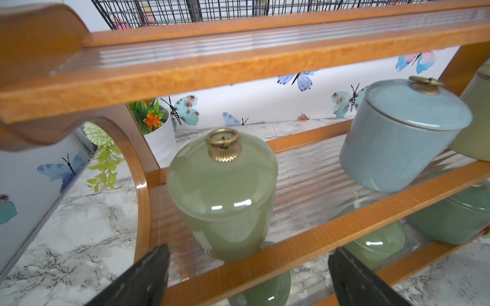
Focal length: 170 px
**Question:** Aligning with the green canister at x=222, y=179. Lateral correction? Vertical correction? Report lengths in cm.
**Answer:** Left: 1.5 cm and up: 2.9 cm.

**Question:** Aligning with the blue canister at x=411, y=117. Lateral correction? Vertical correction? Report lengths in cm.
**Answer:** Right: 13.2 cm and up: 5.2 cm.

**Question:** Still short of the green canister at x=222, y=179 after the jaws advance 4.9 cm straight ahead? (Y/N)
**Answer:** N.

**Question:** What is the forward (approach-axis) distance from the jaw tips to the blue canister at x=411, y=117? Report lengths in cm.
**Answer:** 7.4 cm.

